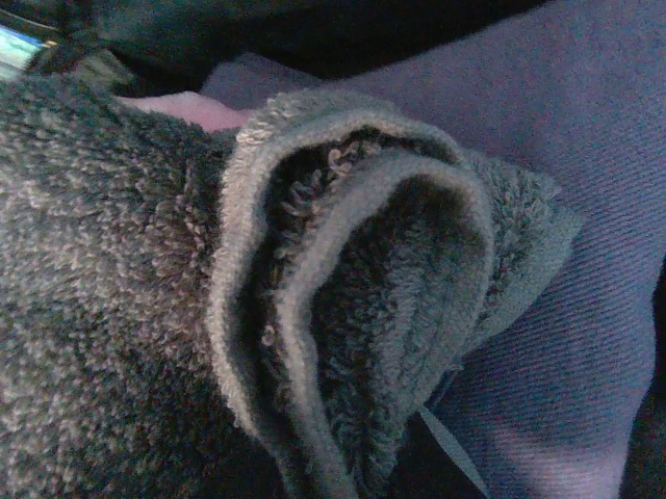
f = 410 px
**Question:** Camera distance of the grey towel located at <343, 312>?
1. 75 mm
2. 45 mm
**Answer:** 1. 75 mm

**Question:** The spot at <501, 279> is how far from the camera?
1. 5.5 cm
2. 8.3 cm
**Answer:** 2. 8.3 cm

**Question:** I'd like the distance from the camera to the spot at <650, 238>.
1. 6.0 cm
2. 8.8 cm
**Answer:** 2. 8.8 cm

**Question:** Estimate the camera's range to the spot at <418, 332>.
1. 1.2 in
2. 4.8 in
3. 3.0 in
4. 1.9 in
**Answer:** 3. 3.0 in

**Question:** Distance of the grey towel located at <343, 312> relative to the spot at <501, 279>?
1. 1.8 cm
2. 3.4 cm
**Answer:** 2. 3.4 cm

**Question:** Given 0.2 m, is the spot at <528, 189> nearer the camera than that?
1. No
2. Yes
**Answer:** 2. Yes

